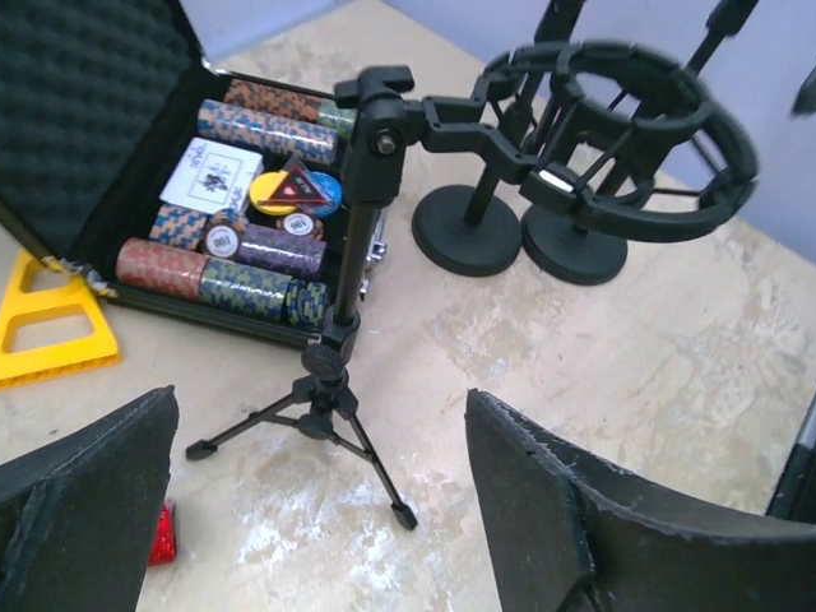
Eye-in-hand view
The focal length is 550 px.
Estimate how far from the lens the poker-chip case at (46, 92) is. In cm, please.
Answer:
41
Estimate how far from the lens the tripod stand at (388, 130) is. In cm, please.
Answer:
18
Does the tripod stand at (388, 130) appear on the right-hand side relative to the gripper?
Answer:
yes
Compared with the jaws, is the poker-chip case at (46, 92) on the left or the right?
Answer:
left
